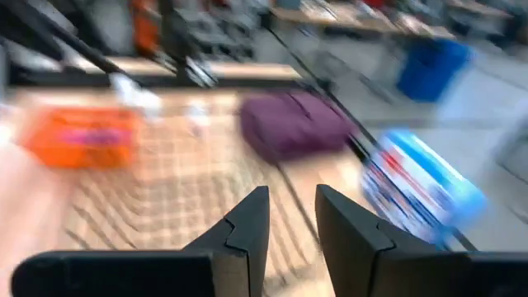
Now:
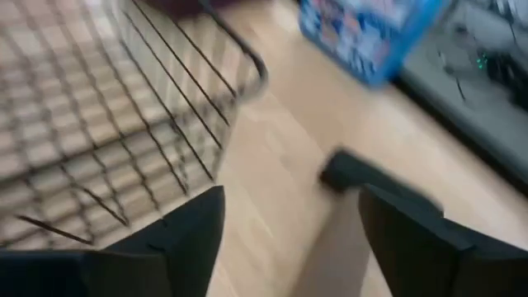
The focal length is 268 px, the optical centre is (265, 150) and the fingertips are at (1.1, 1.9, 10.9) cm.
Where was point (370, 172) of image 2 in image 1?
out of view
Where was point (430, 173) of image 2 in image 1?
out of view
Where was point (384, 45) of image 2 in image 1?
[430, 231]
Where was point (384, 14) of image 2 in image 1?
[431, 209]
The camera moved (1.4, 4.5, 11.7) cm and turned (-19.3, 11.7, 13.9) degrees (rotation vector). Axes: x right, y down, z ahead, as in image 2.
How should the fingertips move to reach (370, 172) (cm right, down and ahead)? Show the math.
Same point in image 1: out of view, so can't triangulate
Depth by eye ≈ 22.9 cm
Right of the camera = (x − centre x) × depth / focal length = (370 − 265) × 22.9 / 268 = 9.0 cm
Down from the camera = (y − centre y) × depth / focal length = (172 − 150) × 22.9 / 268 = 1.9 cm
Offset = (right, down, depth) − fingertips = (9.0, 1.9, 22.9) − (1.1, 1.9, 10.9) = (7.9, 0.0, 12.0) cm
Between the fingers? no
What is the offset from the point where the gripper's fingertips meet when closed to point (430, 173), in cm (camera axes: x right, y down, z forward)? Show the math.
Same point in image 1: out of view, so can't triangulate
Depth by eye ≈ 27.2 cm
Right of the camera ≈ 16.9 cm
Down from the camera ≈ 2.4 cm
Offset = (right, down, depth) − fingertips = (16.9, 2.4, 27.2) − (1.1, 1.9, 10.9) = (15.8, 0.5, 16.3) cm
Between the fingers? no
